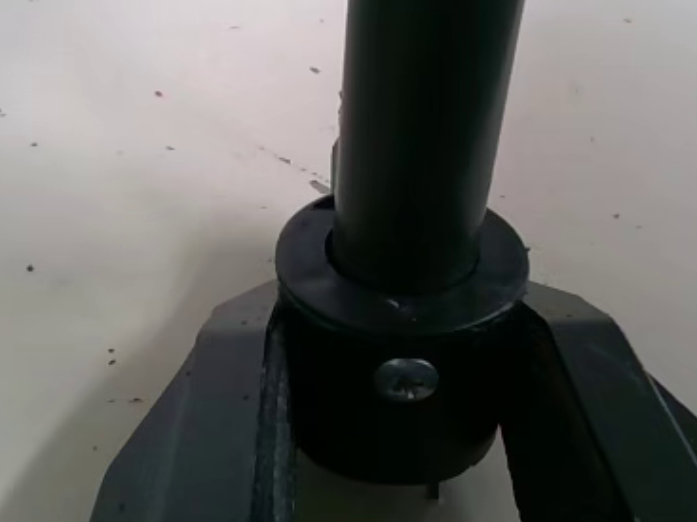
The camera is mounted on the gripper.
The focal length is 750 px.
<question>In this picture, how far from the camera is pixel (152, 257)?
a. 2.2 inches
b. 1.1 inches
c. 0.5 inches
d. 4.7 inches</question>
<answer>d. 4.7 inches</answer>
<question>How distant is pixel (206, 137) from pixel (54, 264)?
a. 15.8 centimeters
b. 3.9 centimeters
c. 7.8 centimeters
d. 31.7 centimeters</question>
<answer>b. 3.9 centimeters</answer>
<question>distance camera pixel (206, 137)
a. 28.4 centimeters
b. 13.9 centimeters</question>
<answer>b. 13.9 centimeters</answer>
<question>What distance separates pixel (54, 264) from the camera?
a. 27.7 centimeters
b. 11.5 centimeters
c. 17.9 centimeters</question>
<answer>b. 11.5 centimeters</answer>
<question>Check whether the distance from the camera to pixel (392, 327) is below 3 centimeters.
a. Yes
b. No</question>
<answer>b. No</answer>
